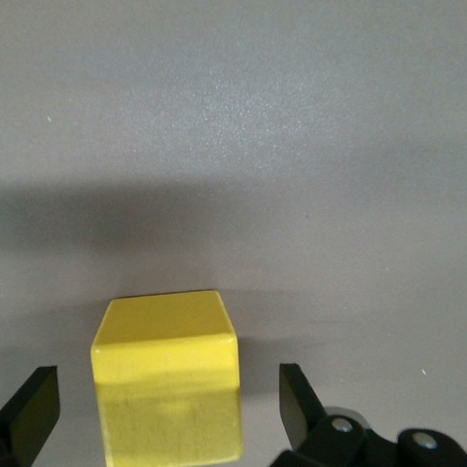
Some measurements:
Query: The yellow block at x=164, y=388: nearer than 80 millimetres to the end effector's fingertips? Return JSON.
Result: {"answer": true}
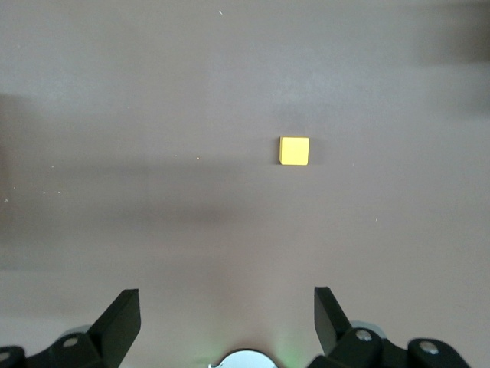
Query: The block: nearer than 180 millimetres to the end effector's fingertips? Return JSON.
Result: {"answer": false}
